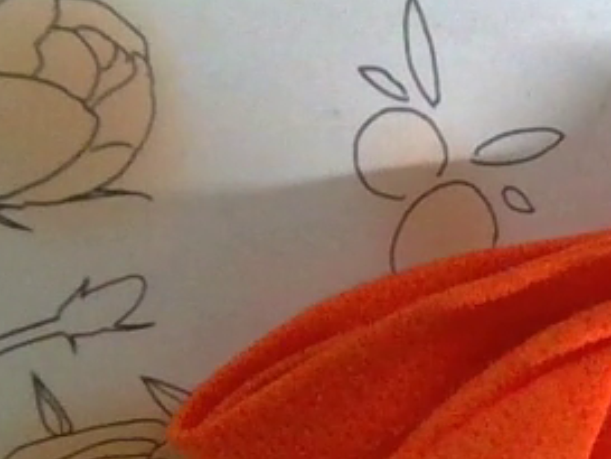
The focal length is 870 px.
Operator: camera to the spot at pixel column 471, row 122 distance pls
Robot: 8.7 cm
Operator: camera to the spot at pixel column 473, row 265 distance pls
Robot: 8.6 cm
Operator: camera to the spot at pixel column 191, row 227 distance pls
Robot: 7.9 cm
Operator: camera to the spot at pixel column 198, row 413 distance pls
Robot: 7.9 cm
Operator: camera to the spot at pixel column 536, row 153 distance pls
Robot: 9.0 cm
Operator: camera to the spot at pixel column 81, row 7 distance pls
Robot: 7.4 cm
